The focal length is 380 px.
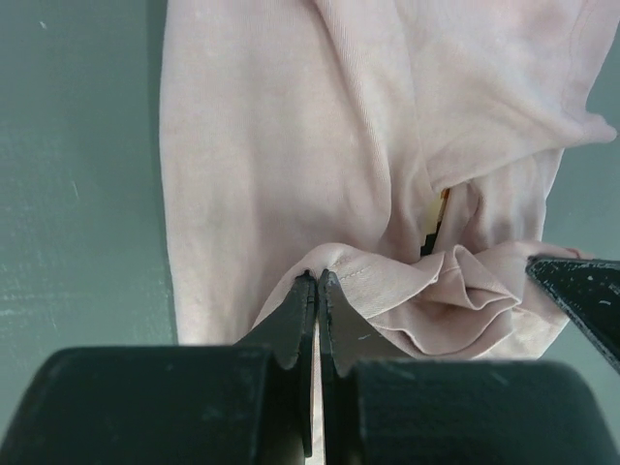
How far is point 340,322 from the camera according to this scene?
0.093 m

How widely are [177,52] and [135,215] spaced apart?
0.067 meters

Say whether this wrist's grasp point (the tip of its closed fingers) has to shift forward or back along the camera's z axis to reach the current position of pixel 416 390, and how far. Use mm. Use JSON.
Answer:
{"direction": "back", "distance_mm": 117}

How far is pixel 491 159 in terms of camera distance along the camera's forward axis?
197mm

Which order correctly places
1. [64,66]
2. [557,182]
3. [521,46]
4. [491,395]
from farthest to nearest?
[557,182]
[521,46]
[64,66]
[491,395]

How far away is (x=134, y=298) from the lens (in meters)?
0.171

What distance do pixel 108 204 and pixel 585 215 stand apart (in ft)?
1.014

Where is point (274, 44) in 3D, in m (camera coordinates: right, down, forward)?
(-0.016, -0.077, 0.153)

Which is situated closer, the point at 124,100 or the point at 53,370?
the point at 53,370

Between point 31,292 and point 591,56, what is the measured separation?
30.2 cm

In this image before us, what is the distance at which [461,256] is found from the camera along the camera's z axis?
197 millimetres

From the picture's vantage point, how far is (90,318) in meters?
0.166

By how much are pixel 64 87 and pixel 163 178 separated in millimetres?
46

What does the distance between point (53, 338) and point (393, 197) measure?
17.0 cm

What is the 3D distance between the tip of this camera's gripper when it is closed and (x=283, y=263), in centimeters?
3.9

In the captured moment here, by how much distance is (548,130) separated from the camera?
19.6 centimetres

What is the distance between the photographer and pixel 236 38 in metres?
0.147

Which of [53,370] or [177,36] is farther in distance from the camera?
[177,36]

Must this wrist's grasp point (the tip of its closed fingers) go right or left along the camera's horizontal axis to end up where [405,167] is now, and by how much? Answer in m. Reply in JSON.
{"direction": "right", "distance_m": 0.044}

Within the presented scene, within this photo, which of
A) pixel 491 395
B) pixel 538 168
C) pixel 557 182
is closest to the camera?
pixel 491 395

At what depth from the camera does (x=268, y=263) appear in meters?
0.182

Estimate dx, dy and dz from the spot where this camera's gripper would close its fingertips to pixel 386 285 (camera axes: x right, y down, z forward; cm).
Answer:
(3.1, 0.4, 2.2)

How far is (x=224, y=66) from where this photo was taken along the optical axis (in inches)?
5.85

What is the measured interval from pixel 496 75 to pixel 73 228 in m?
0.202

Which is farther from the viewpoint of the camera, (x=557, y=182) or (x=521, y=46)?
(x=557, y=182)

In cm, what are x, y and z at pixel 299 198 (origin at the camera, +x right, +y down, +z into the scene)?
(-0.7, -1.6, 17.8)

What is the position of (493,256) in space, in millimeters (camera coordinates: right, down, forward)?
(98, 13, 206)
